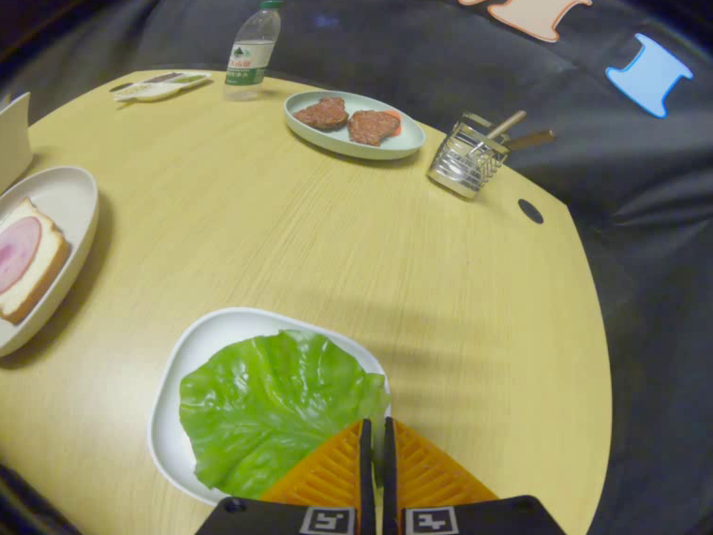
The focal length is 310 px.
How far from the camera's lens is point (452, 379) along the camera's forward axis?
228 millimetres

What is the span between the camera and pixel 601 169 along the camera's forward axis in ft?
1.583

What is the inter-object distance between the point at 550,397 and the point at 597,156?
1.910 feet

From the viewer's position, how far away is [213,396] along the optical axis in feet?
0.478

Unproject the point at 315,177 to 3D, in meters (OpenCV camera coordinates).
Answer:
(-0.048, -0.120, 0.340)

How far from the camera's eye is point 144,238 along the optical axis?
22.1 centimetres

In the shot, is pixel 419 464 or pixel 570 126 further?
pixel 570 126

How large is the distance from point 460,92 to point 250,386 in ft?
2.133

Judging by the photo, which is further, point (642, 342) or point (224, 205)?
point (642, 342)

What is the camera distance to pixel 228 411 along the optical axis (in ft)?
0.466

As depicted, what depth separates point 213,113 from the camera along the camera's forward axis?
0.382m

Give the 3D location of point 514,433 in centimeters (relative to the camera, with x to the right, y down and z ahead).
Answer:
(14.2, 16.8, 21.1)

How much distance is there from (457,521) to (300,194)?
321 mm

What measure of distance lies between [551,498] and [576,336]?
0.249 m

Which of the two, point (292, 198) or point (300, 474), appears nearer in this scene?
point (300, 474)

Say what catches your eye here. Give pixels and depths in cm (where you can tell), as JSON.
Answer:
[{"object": "water bottle", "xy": [251, 50]}, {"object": "oval white plate", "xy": [67, 192]}, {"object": "wire toaster rack", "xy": [468, 159]}, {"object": "small packet", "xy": [159, 86]}, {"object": "round wooden table", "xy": [340, 238], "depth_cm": 29.0}, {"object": "big green lettuce leaf", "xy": [269, 408], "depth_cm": 14.7}]

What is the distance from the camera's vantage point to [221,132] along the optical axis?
352mm

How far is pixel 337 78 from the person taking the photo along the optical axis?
0.541 metres
